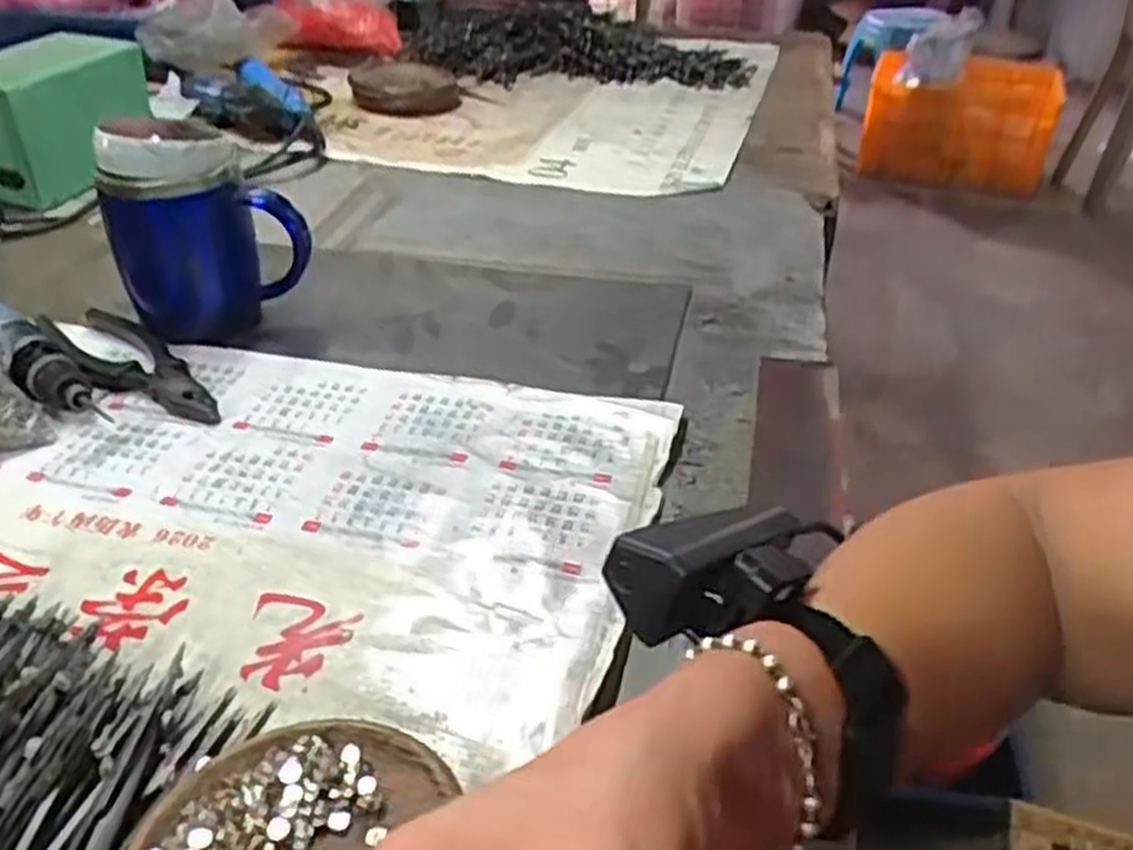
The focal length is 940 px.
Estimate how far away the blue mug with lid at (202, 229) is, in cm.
60.9
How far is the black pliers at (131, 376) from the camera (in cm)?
57.7
